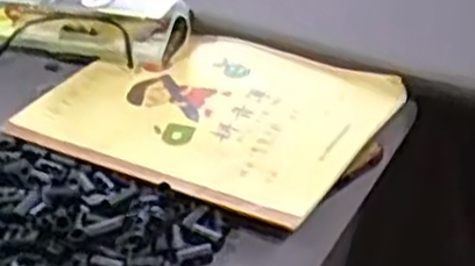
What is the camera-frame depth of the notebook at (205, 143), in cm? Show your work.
Opposite edges: (4, 131), (405, 88)
Real size across the view ~ 24.9 cm
Size in pixels = sqrt((405 - 4)**2 + (131 - 88)**2) = 403 px
Focal length ~ 860 px
Depth = focal length * real size / size in pixels = 860 * 24.9 / 403 = 53.1 cm
